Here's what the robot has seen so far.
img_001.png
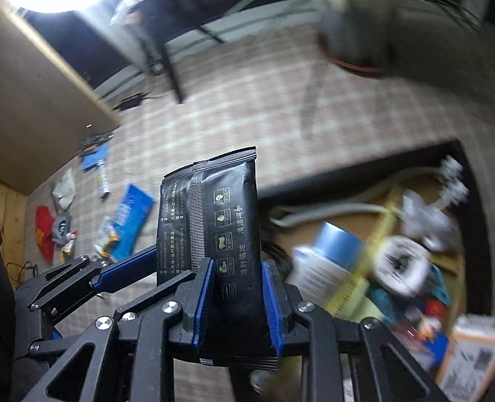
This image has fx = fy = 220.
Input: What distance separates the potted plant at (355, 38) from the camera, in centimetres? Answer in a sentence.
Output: The depth is 22.6 centimetres.
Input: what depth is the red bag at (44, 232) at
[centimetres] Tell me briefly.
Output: Estimated at 35.7 centimetres.
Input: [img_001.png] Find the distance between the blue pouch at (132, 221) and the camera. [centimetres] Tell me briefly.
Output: Roughly 30.8 centimetres from the viewpoint.
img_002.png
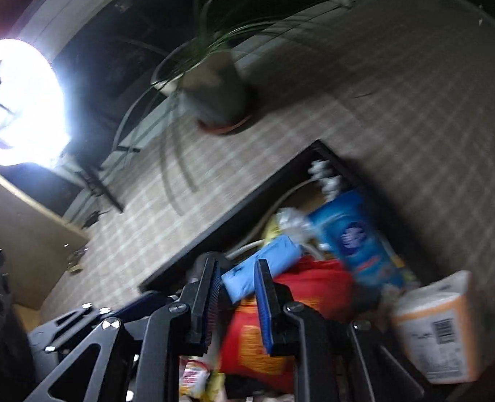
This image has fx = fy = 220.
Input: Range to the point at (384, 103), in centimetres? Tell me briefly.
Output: About 29.7 centimetres from the camera.
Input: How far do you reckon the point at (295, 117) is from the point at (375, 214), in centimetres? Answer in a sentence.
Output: It's about 21.3 centimetres.
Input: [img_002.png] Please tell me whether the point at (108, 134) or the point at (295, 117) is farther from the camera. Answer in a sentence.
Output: The point at (108, 134) is the more distant one.
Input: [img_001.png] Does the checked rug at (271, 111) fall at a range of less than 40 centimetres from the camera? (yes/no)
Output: yes
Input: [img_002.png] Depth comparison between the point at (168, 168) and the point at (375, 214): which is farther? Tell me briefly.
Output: The point at (168, 168).
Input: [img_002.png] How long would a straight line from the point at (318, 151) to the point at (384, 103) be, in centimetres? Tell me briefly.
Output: Close to 18.3 centimetres.
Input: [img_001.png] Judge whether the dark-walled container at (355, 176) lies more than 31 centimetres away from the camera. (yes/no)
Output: no
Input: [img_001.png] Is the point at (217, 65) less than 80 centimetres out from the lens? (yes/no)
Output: yes
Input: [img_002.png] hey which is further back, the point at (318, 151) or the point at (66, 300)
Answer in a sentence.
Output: My answer is the point at (66, 300).
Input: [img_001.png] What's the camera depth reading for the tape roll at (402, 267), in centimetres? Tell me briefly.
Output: About 17.0 centimetres from the camera.
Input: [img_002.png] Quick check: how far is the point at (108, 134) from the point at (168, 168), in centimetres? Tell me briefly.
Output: Around 23.8 centimetres, point to point.
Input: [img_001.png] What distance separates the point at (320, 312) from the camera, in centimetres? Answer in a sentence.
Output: The camera is 7.2 centimetres from the point at (320, 312).
